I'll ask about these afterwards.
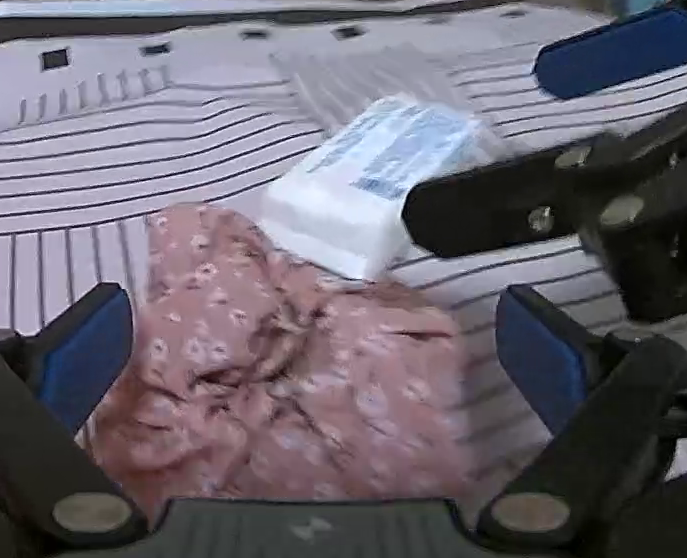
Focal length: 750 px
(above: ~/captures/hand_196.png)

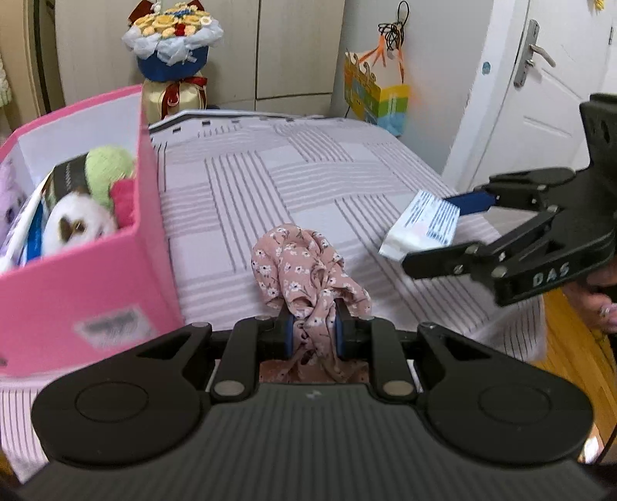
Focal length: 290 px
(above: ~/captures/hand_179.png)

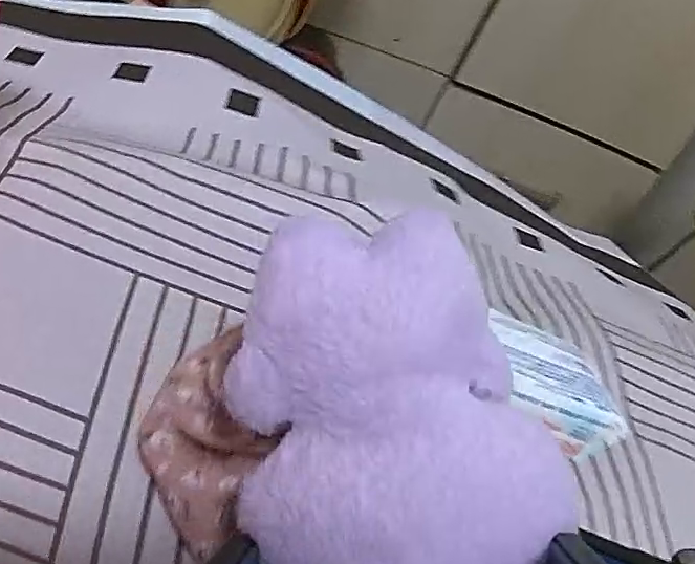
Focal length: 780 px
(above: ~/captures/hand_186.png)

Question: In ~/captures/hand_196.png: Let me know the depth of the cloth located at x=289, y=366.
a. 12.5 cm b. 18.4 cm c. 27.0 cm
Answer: b

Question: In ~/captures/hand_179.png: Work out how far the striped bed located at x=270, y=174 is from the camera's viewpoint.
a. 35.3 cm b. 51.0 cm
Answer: a

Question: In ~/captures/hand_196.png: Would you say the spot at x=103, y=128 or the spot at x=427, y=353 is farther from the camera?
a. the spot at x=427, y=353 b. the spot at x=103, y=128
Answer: b

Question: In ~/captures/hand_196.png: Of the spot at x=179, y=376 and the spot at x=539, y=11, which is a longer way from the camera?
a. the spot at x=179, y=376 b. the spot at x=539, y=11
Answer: b

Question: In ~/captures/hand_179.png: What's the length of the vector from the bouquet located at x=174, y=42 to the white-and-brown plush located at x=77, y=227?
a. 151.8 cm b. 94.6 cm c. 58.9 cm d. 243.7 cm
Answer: c

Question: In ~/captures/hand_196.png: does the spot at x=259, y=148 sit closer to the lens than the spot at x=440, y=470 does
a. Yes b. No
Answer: b

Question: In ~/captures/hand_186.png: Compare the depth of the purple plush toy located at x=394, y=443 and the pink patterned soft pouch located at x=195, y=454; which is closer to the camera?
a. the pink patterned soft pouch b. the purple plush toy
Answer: b

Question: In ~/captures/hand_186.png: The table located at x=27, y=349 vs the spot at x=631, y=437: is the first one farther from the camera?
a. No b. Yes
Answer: a

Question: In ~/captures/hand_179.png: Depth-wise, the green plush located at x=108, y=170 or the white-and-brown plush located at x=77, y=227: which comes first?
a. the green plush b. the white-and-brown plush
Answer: b

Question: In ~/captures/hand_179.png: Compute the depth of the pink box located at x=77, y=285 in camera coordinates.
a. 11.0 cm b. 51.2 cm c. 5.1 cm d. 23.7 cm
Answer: a

